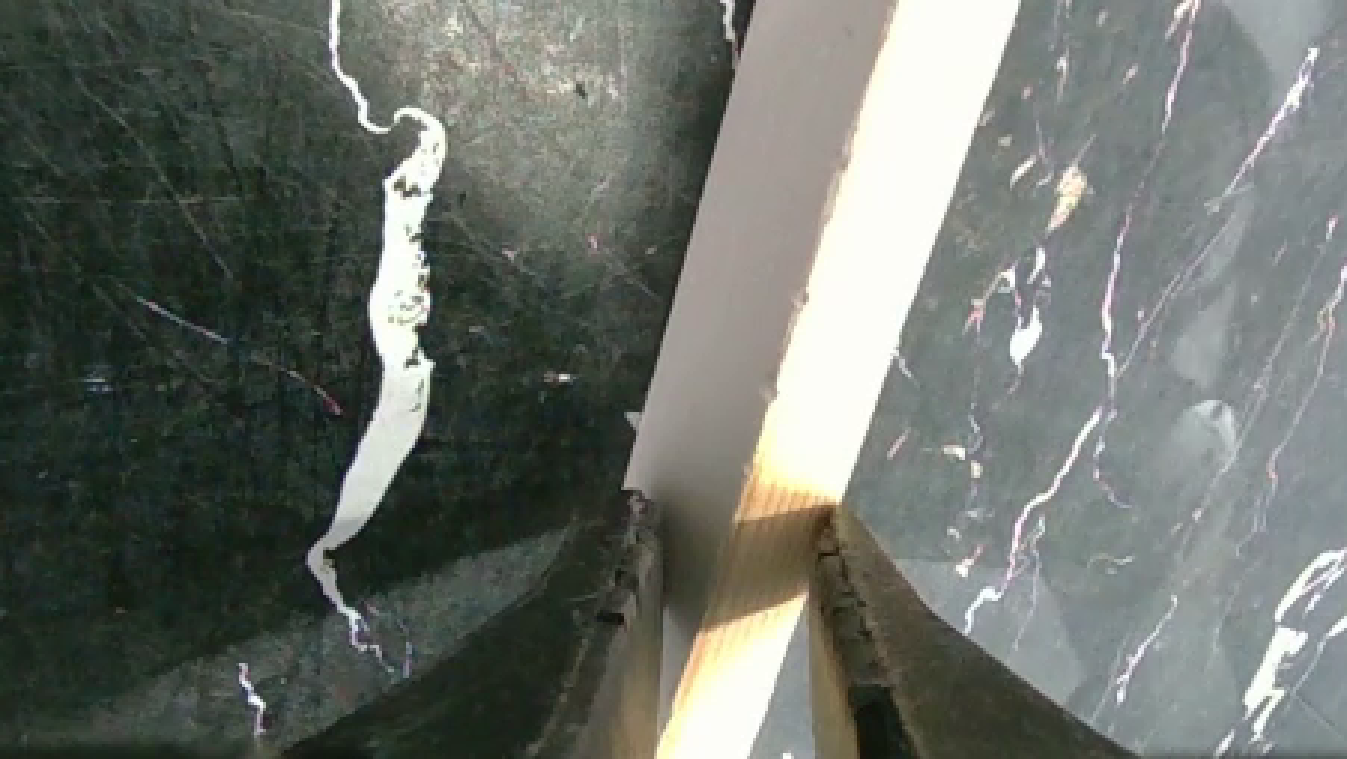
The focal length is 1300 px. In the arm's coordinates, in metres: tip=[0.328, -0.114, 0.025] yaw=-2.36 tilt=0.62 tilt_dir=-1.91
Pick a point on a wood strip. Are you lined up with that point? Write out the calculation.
Wood strip: at (915, 28)
Spot straight below the gripper: (732, 518)
Gap right in the image ≈ 0.015 m
Gap up in the image ≈ 0.059 m
Image right, in the arm's axes = (cos(yaw), sin(yaw)) = (cos(-2.36), sin(-2.36)) = (-0.710, -0.704)
Image up, in the arm's axes = (-sin(yaw), cos(yaw)) = (0.704, -0.710)
Move = gap right · image right + gap up · image up = 0.015 · (-0.710, -0.704) + 0.059 · (0.704, -0.710) = (0.031, -0.052) m
Goal = tip + move = (0.328, -0.114) + (0.031, -0.052) = (0.359, -0.166) m
Distance to move = √(0.031² + (-0.052)²) = 0.061 m
Lined up (within 0.02 m)? 0.061 ≥ 0.02, so no
